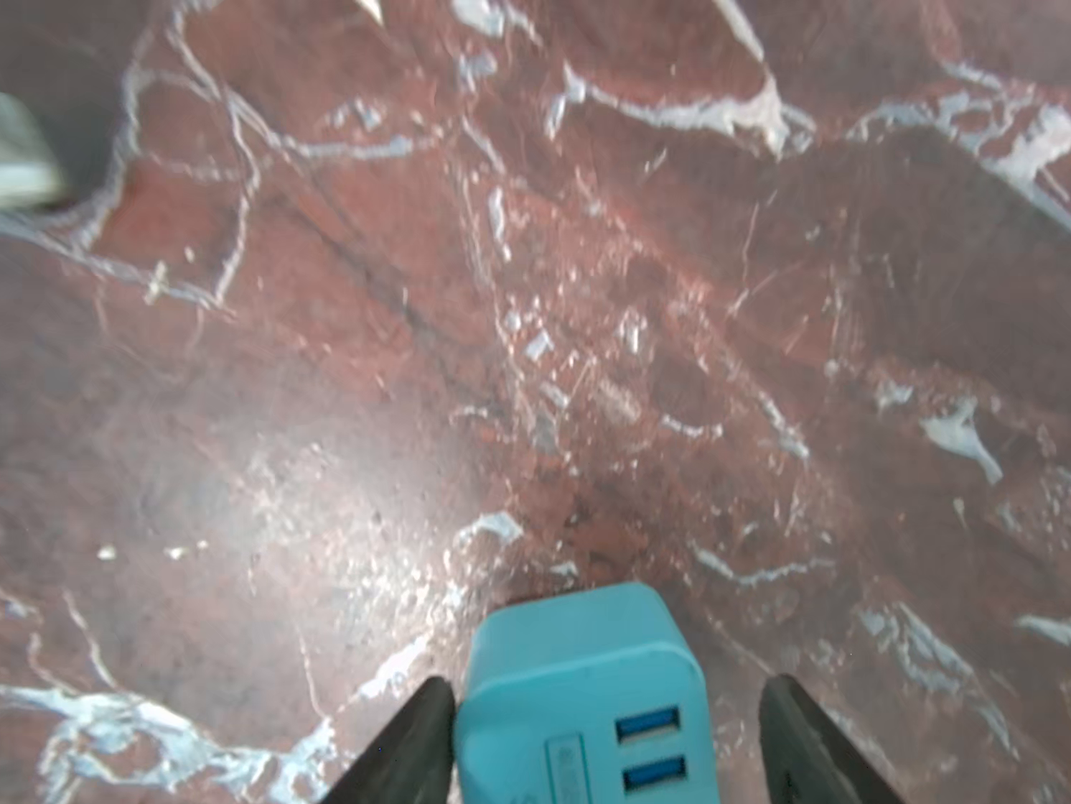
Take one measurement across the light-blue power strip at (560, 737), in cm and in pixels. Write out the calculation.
Real size: about 4.6 cm
Endpoints: (455, 751), (709, 718)
Size in the image = sqrt((709 - 455)^2 + (751 - 718)^2) = 256 px
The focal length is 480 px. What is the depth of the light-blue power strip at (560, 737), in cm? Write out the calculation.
Distance from the camera = focal length * real size / size in the image = 480 * 4.6 / 256 = 8.6 cm
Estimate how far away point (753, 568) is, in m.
0.126
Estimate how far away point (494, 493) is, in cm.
12.1
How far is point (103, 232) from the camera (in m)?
0.112
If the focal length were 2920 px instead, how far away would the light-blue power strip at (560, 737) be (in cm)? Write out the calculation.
Distance from the camera = focal length * real size / size in the image = 2920 * 4.6 / 256 = 52.5 cm
